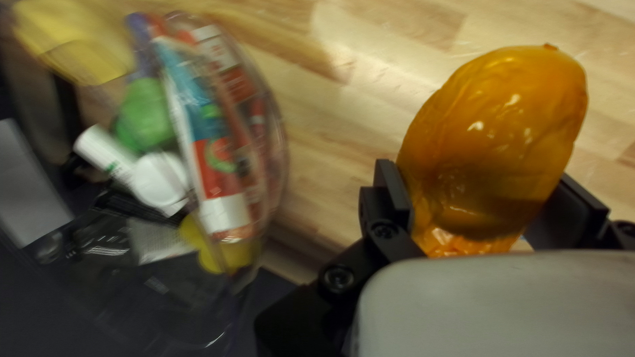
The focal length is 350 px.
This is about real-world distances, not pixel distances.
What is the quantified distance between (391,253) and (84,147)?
356mm

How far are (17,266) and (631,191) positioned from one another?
0.773 m

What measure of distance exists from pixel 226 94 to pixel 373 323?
0.956 ft

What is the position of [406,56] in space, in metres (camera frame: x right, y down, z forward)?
(0.086, -0.122, 0.339)

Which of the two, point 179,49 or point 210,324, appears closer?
point 179,49

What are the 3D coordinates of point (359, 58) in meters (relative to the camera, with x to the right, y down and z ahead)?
(0.042, -0.126, 0.355)

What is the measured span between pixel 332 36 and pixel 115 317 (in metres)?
0.400

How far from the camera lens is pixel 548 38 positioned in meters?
0.292

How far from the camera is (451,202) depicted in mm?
132

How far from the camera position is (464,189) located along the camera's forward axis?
0.128 meters

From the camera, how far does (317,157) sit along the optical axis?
44.3 cm

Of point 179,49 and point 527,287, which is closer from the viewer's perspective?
point 527,287

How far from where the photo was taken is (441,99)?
12.9 cm

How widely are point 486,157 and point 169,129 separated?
267 millimetres

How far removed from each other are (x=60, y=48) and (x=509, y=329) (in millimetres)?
353

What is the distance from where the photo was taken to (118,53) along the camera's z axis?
30.2 centimetres

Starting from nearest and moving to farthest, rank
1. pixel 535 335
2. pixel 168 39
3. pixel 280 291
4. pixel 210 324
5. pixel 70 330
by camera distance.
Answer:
1. pixel 535 335
2. pixel 168 39
3. pixel 210 324
4. pixel 70 330
5. pixel 280 291

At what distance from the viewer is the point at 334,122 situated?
0.406 m

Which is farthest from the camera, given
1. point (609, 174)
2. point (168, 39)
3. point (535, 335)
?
point (609, 174)

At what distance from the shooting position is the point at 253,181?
322 mm

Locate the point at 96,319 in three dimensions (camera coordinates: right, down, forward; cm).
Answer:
(-31.4, 19.4, 50.0)

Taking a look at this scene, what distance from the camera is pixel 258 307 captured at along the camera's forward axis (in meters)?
0.582

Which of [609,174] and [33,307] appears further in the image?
[33,307]
